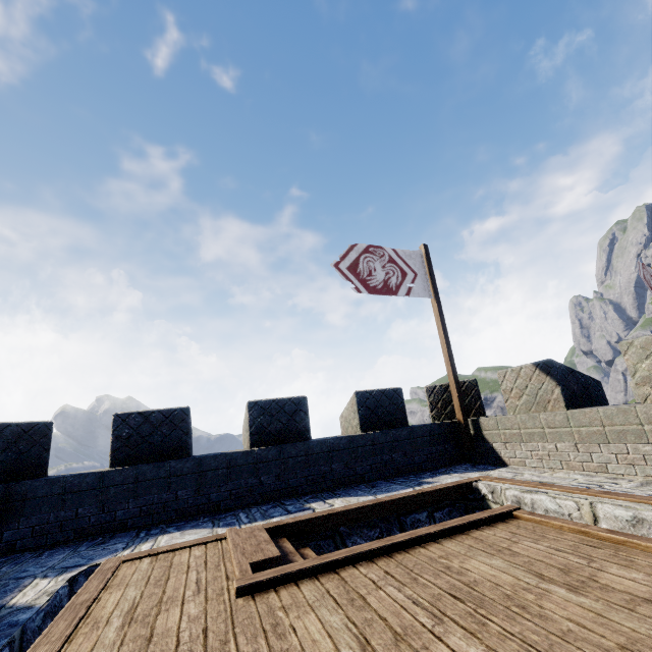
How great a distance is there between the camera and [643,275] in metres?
11.6

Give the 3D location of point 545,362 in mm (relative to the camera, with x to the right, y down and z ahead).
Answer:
(4322, 712, 6418)

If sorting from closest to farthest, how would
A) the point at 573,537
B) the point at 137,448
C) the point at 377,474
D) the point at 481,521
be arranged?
the point at 573,537 → the point at 481,521 → the point at 137,448 → the point at 377,474

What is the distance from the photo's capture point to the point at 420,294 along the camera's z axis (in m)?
8.58

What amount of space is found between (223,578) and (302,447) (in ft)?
12.1

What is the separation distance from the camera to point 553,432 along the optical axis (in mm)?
6008

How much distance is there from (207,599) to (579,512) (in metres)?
4.53

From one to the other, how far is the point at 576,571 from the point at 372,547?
1675mm

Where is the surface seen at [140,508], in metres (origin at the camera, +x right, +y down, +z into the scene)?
(-3.22, 3.17, 5.64)

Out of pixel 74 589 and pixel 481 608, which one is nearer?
pixel 481 608

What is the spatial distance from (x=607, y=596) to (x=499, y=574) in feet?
2.25

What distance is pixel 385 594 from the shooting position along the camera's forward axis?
8.30ft

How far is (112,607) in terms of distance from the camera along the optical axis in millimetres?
2891

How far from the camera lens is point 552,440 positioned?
6027 mm

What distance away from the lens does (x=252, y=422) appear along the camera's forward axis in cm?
694

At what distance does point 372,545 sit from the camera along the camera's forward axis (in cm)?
331

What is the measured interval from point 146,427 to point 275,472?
8.70 ft

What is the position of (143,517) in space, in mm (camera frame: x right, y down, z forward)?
(-3153, 3294, 5621)

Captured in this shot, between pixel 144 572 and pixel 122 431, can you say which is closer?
pixel 144 572

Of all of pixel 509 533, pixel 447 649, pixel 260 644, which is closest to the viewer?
pixel 447 649

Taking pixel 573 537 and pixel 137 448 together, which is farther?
pixel 137 448

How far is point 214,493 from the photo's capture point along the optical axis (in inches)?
239

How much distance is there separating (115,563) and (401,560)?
3.38 metres
